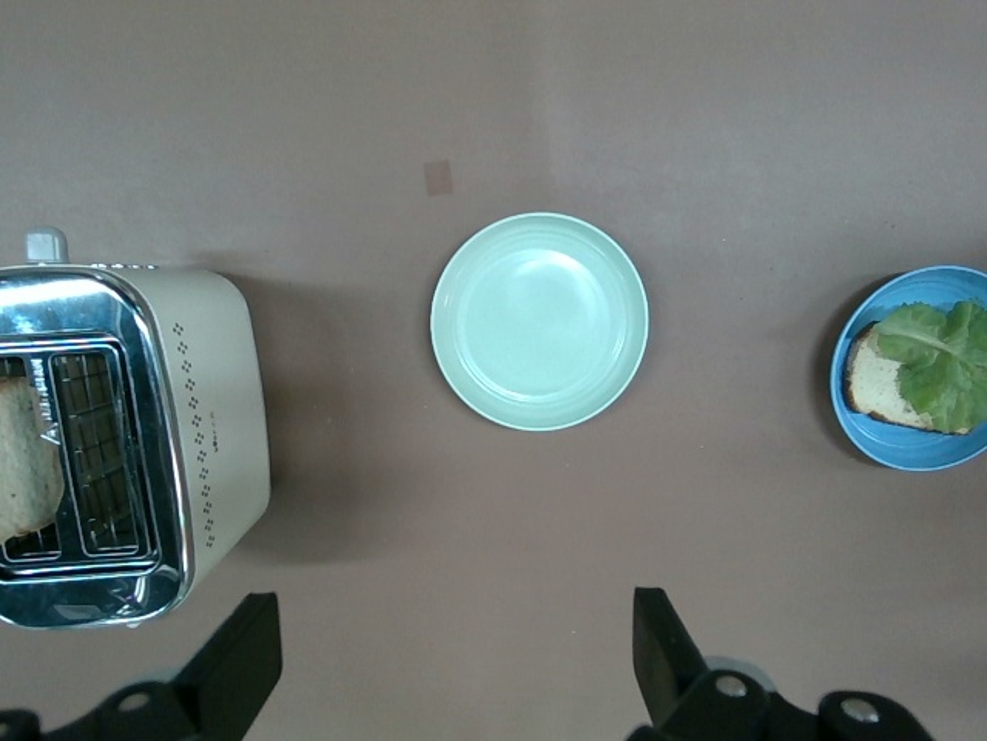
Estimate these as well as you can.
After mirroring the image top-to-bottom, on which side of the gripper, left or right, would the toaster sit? left
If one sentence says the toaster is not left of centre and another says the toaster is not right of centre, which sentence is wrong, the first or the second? the first
